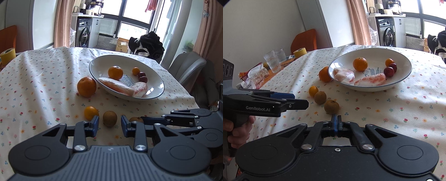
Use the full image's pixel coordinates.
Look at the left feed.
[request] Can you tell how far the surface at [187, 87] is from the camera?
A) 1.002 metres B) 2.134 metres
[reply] A) 1.002 metres
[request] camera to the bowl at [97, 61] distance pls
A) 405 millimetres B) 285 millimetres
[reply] B) 285 millimetres
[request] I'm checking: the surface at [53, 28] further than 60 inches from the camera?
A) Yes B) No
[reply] B) No
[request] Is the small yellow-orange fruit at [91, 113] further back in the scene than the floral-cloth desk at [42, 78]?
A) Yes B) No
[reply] B) No
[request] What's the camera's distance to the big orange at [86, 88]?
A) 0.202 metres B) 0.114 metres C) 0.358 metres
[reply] A) 0.202 metres
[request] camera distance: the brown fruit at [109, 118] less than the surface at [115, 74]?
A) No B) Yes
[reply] B) Yes
